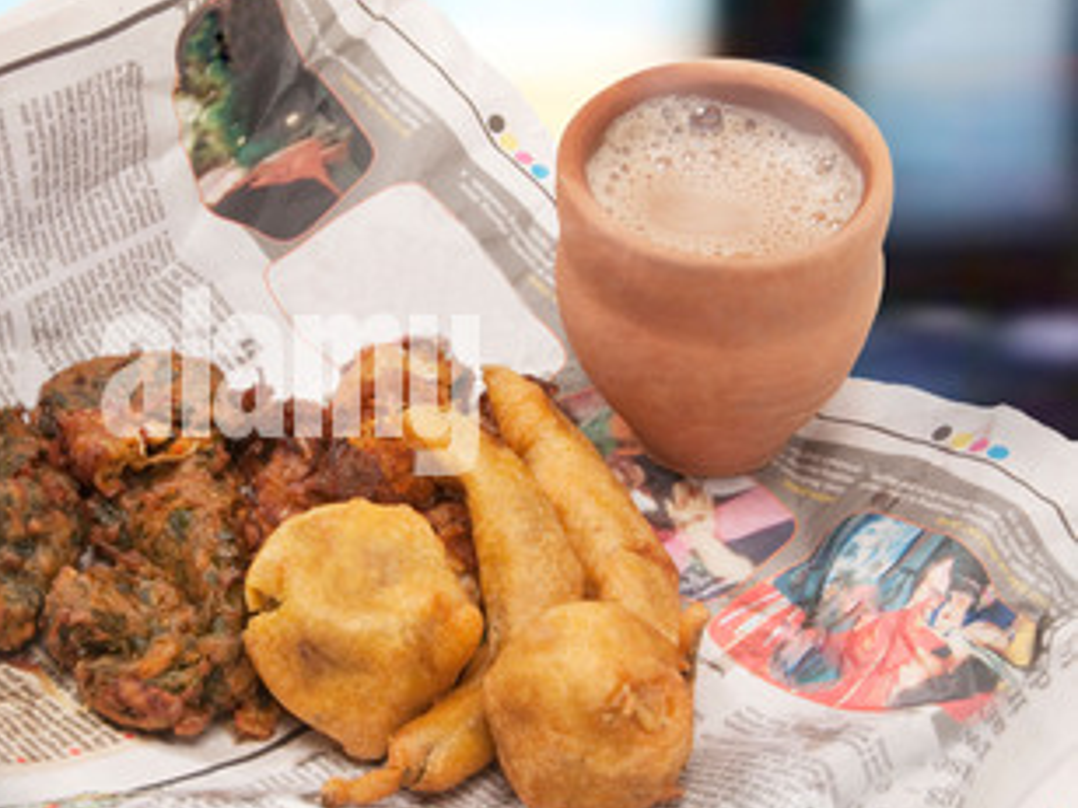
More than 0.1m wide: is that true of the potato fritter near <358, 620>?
Nope
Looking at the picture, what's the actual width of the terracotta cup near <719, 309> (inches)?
2.8
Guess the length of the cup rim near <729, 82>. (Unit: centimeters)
7.4
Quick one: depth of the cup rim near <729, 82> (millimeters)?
688
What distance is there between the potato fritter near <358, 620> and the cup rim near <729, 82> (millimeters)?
156
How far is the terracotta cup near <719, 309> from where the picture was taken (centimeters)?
65.7
